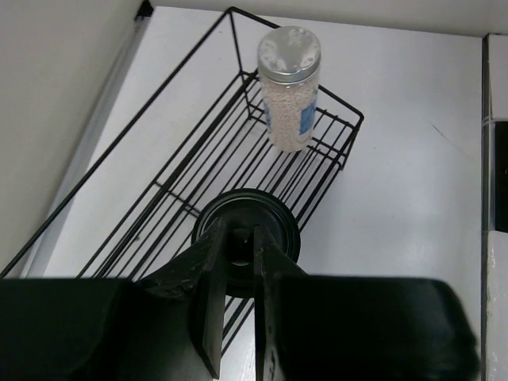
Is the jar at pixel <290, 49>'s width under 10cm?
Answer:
yes
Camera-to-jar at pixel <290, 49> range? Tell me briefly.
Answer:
Approximately 27.9cm.
